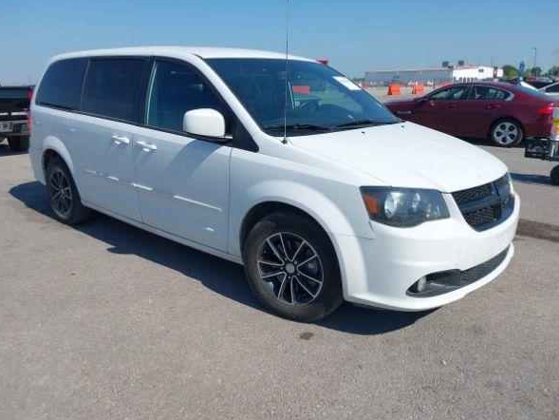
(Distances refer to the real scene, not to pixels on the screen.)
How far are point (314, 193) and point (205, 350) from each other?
1204mm

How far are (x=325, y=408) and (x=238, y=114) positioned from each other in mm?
2066

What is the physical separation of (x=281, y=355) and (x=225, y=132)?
5.33 ft

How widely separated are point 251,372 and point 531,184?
639 cm

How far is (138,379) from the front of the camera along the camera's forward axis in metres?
2.98

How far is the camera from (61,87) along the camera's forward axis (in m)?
5.68

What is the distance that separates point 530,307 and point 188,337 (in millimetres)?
2474

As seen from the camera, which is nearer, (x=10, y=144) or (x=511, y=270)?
(x=511, y=270)

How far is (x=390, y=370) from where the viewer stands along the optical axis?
307 centimetres

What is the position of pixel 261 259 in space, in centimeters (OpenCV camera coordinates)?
(-13, 35, 370)

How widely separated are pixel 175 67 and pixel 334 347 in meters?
2.58

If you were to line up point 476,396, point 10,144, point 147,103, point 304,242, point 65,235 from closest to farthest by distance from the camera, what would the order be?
1. point 476,396
2. point 304,242
3. point 147,103
4. point 65,235
5. point 10,144

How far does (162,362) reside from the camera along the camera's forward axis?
315 centimetres

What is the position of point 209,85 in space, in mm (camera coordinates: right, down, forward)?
(-536, -953, 3964)

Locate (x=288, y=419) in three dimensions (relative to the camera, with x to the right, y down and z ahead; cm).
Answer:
(5, 106, 265)

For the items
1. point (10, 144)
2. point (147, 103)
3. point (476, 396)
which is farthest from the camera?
point (10, 144)

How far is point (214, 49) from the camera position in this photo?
454 cm

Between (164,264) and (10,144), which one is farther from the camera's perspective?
(10,144)

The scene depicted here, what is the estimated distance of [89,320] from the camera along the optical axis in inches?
144

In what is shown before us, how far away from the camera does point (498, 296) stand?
157 inches

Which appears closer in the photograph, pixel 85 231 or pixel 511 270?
pixel 511 270

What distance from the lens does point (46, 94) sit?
5.92 meters

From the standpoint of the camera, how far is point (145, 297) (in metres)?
4.03
